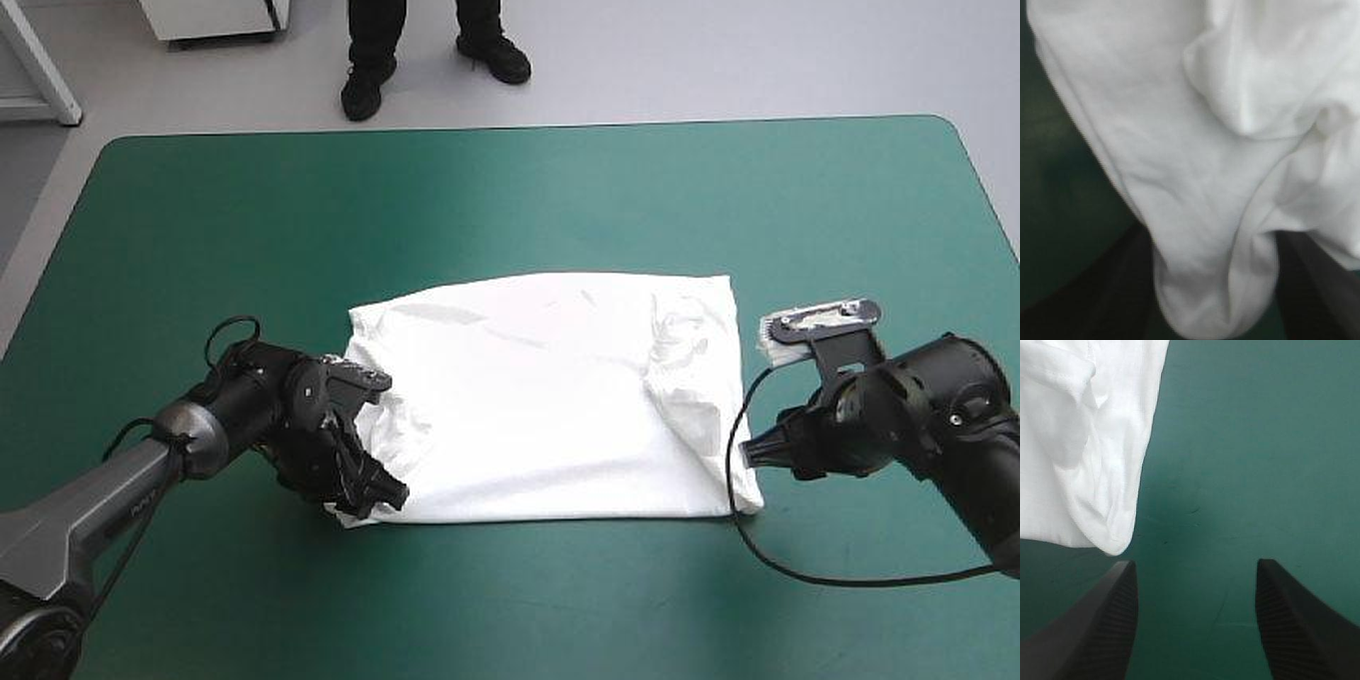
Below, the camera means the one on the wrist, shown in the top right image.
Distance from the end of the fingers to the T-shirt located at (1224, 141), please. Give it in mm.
38 millimetres
